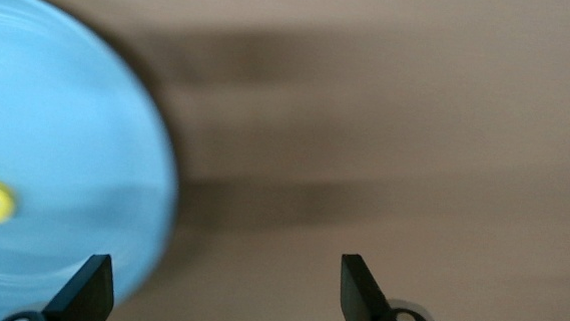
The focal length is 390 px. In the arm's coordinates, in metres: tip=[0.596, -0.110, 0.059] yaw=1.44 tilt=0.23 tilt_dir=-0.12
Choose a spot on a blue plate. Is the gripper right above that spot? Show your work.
Blue plate: at (39, 110)
Where the gripper would land: (234, 187)
Gap right in the image ≈ -0.102 m
Gap up in the image ≈ 0.051 m
Image right, in the arm's axes = (cos(yaw), sin(yaw)) = (cos(1.44), sin(1.44)) = (0.130, 0.991)
Image up, in the arm's axes = (-sin(yaw), cos(yaw)) = (-0.991, 0.130)
Move = gap right * image right + gap up * image up = -0.102 * (0.130, 0.991) + 0.051 * (-0.991, 0.130) = (-0.064, -0.094) m
Goal = tip + move = (0.596, -0.110) + (-0.064, -0.094) = (0.532, -0.204) m
Length of the move = sqrt((-0.064)^2 + (-0.094)^2) = 0.114 m
Lined up (within 0.02 m)? 0.114 >= 0.02, so no
